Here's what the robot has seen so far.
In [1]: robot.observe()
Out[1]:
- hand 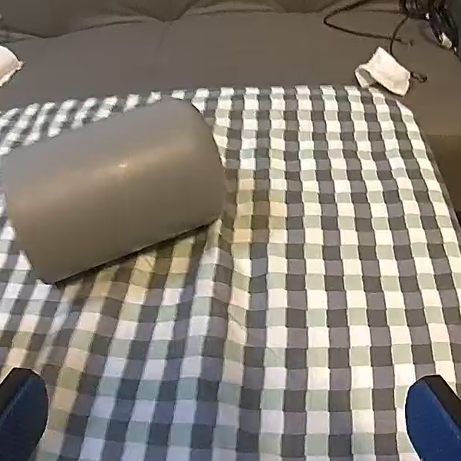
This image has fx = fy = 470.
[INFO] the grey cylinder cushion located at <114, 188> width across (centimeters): 7
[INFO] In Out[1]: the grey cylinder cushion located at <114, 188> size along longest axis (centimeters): 10
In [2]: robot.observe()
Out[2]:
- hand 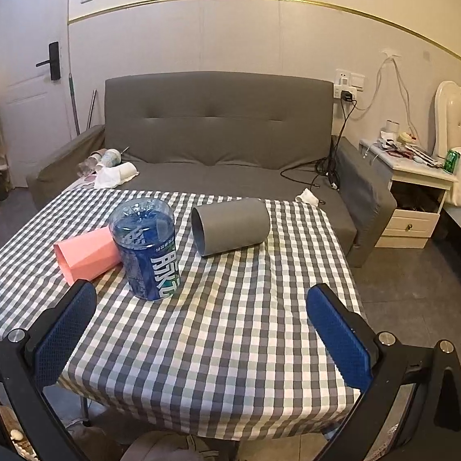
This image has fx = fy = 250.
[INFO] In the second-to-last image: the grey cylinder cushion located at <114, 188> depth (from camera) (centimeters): 21
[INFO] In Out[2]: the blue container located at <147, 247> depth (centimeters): 24
